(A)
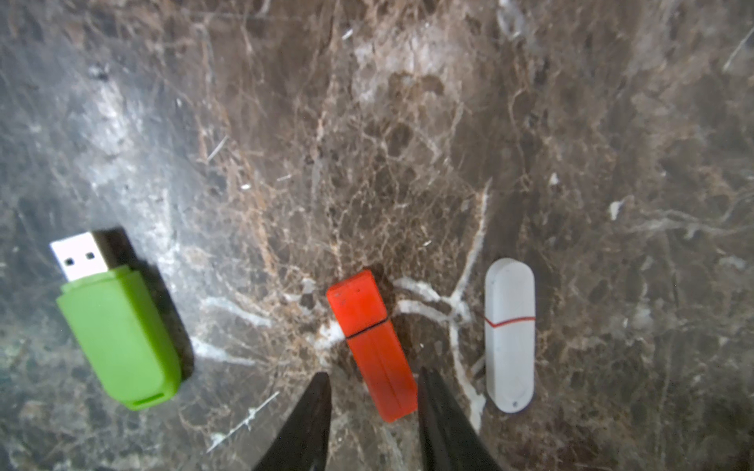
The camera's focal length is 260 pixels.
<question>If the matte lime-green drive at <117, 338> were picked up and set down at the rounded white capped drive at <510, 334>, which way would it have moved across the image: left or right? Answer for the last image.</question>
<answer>right</answer>
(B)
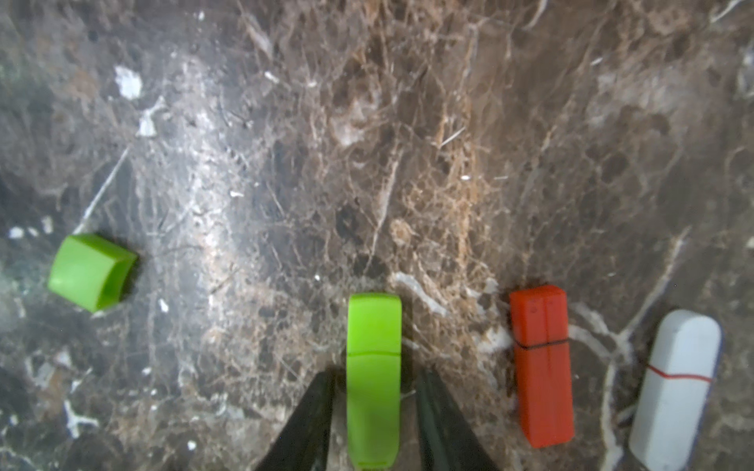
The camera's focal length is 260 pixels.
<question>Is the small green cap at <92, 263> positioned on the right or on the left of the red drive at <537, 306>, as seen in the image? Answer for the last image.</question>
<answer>left</answer>
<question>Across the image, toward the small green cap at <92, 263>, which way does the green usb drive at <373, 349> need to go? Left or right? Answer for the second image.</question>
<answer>left</answer>
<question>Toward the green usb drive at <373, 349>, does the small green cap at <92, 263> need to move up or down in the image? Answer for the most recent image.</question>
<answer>down</answer>
